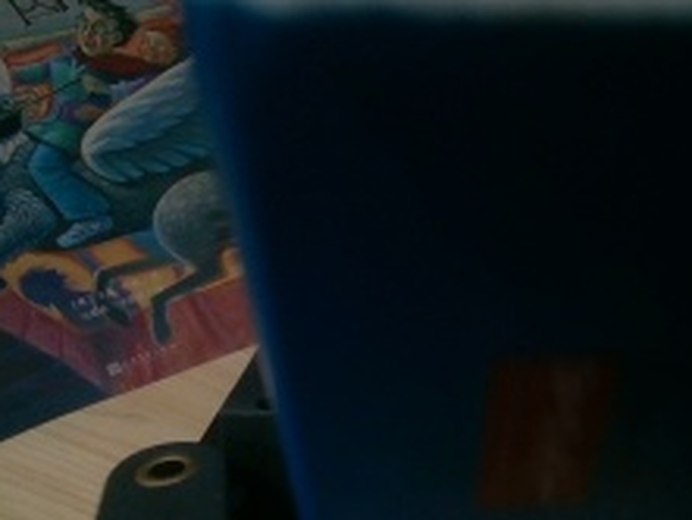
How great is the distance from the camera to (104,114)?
29.1cm

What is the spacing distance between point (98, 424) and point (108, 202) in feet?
0.34

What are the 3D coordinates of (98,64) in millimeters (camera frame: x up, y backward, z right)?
(75, -283, -93)

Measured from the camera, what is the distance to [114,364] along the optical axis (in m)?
0.33

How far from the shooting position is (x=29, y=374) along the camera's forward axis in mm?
318

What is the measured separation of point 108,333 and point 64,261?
0.04 meters

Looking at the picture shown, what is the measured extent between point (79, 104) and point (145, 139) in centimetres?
2.8

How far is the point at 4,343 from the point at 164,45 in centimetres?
14.1

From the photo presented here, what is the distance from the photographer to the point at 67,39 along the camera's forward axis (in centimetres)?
27.4

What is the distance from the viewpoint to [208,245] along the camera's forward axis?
332 millimetres

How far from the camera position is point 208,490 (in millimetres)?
70

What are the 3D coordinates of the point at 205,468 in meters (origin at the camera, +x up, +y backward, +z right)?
(-0.022, -0.073, -0.014)

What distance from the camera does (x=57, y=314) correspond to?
314 mm

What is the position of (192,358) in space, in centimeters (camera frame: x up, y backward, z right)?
(-4.9, -34.6, -7.3)

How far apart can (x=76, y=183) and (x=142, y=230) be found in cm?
3.4

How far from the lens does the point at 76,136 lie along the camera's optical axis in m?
0.29

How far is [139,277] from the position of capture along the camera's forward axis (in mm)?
323
